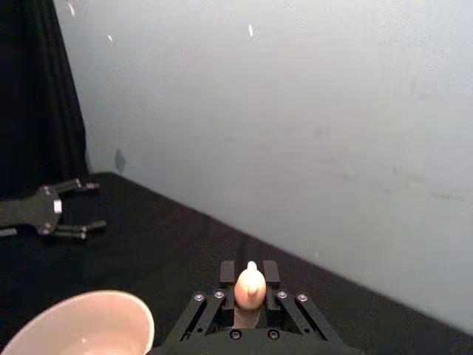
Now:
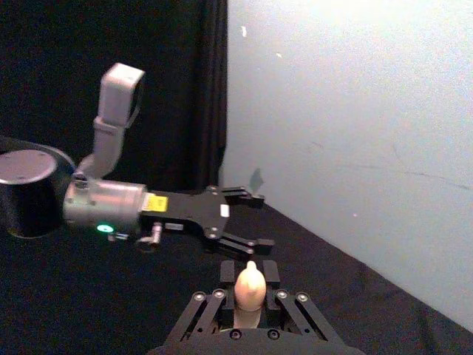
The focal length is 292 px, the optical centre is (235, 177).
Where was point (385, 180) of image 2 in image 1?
[210, 147]
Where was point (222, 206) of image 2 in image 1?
[56, 203]
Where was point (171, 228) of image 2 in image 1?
[5, 234]
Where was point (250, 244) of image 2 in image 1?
[84, 229]
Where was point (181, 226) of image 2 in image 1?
[14, 230]
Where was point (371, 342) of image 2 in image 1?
[203, 273]
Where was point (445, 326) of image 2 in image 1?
[257, 246]
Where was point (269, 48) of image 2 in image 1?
[99, 29]
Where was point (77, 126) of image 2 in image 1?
out of view
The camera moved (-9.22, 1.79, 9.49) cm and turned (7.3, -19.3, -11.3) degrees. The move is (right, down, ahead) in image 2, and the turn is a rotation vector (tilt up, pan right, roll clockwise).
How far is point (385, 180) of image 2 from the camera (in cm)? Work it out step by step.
Match in image 1: (210, 147)
Lens distortion: small
Without the rotation = (210, 147) rotated by (-7.3, 19.3, 11.3) degrees = (312, 190)
Parallax in x = 312 − 385 = -73 px
Pixels from centre = 312 − 235 = 77 px
Depth = (focal length × move right − pixels from centre × move ahead) / parallax = (292 × (-9.22) − 77 × 9.49) / (-73) = (-2692.24 − 730.73) / (-73) = -3422.97 / (-73) = 46.9 cm
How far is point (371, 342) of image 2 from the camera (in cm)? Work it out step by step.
Match in image 1: (203, 273)
Lens distortion: small
Without the rotation = (203, 273) rotated by (-7.3, 19.3, 11.3) degrees = (279, 319)
Parallax in x = 279 − 371 = -92 px
Pixels from centre = 279 − 235 = 44 px
Depth = (focal length × move right − pixels from centre × move ahead) / parallax = (292 × (-9.22) − 44 × 9.49) / (-92) = (-2692.24 − 417.56) / (-92) = -3109.8 / (-92) = 33.8 cm
